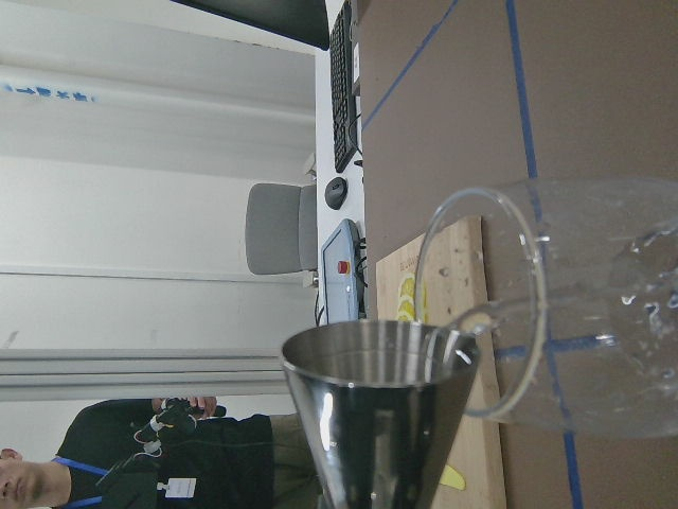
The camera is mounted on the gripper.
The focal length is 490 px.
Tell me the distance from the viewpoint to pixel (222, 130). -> The camera is 278 centimeters from pixel (222, 130).
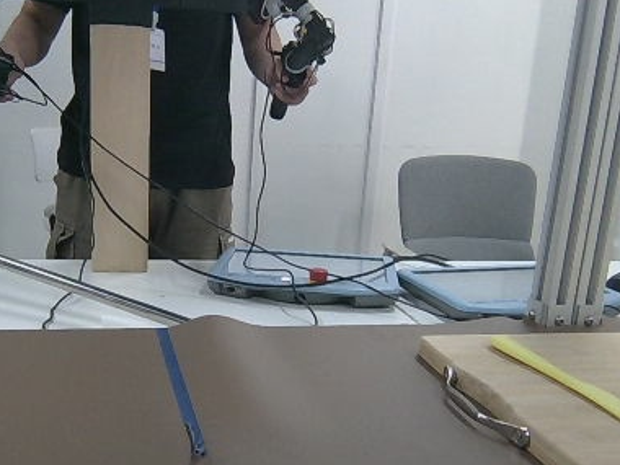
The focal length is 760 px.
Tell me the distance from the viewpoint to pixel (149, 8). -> The camera is 119 centimeters from pixel (149, 8).
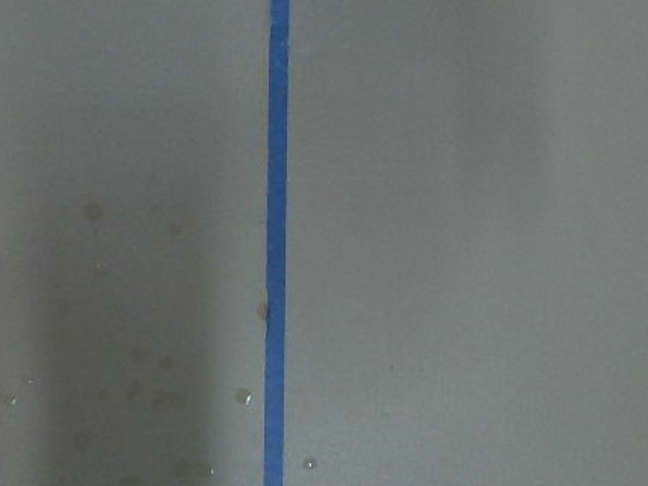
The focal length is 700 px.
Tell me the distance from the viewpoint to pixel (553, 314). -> The camera is 36 centimeters from pixel (553, 314).
